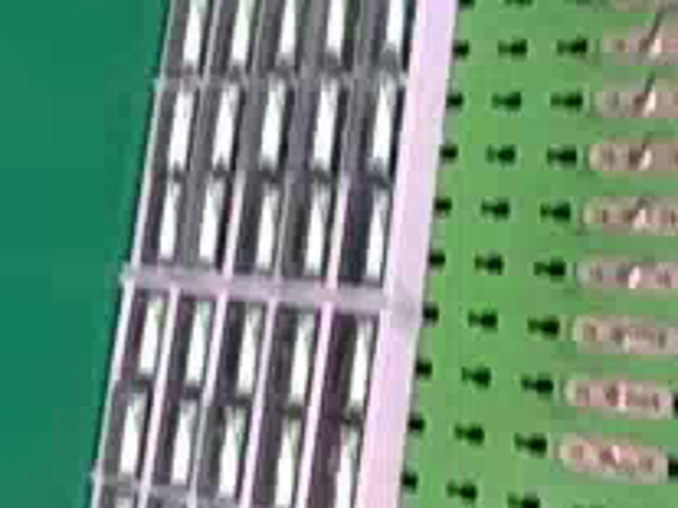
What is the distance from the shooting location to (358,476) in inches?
19.56

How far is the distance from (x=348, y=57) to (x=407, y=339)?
0.234 meters

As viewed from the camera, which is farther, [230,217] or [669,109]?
[669,109]

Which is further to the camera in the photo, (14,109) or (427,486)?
(427,486)

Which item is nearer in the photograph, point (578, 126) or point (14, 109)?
point (14, 109)

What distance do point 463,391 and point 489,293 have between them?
0.090m

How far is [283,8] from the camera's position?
22.25 inches

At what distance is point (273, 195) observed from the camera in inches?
21.32

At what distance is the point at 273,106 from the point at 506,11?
27.0cm

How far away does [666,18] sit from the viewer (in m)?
0.656

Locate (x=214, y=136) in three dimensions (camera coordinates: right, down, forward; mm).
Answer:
(-101, -94, 561)

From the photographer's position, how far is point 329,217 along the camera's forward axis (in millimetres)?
530

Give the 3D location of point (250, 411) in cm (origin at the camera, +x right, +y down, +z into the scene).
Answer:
(-6.6, 11.7, 51.8)

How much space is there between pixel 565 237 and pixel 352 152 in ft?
0.739

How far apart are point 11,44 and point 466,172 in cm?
40.8

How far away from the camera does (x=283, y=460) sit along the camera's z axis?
0.508 m

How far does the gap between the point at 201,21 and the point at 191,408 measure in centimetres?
31.5

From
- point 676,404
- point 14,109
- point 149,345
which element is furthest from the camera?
point 676,404

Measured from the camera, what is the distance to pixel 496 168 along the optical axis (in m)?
0.668

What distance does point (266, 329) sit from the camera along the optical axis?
1.731 feet

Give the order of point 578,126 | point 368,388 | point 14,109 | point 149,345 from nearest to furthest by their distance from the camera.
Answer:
point 14,109
point 368,388
point 149,345
point 578,126

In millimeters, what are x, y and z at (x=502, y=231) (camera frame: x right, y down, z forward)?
(141, -20, 657)

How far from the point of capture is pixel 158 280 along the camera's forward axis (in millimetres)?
558
